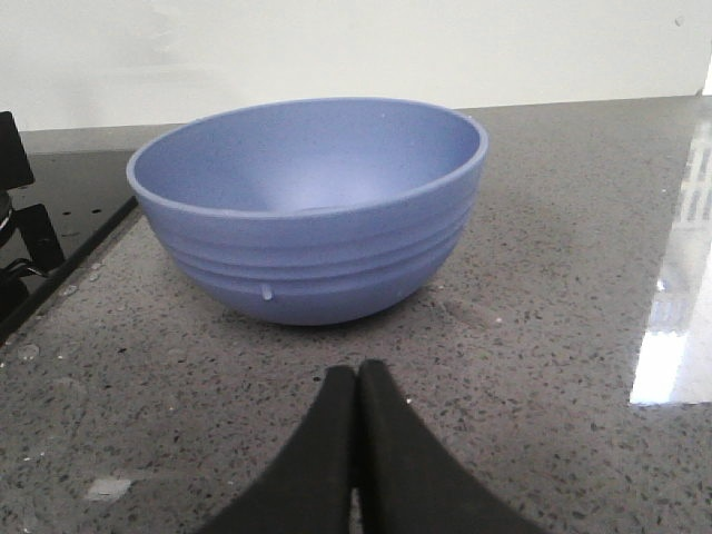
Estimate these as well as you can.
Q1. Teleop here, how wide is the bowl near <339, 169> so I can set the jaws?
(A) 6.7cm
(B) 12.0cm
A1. B

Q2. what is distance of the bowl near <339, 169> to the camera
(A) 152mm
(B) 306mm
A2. B

